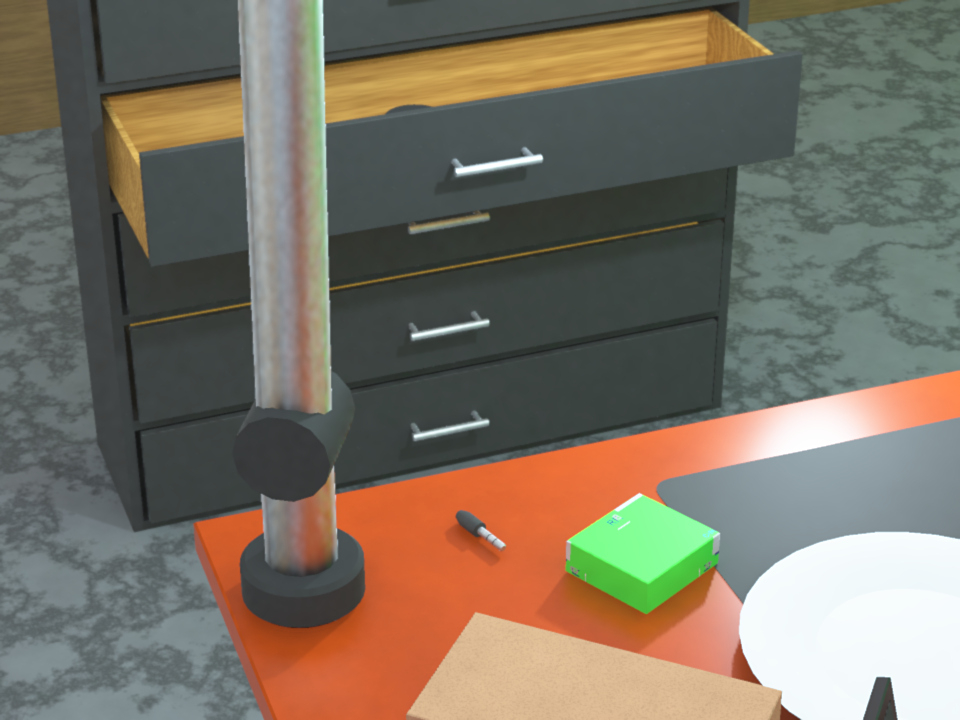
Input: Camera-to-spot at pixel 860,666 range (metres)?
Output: 1.44
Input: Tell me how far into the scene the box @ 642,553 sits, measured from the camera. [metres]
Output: 1.51
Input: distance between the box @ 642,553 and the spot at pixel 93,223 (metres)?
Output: 1.35
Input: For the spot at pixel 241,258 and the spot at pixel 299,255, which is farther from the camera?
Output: spot at pixel 241,258
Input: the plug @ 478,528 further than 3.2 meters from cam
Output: No.
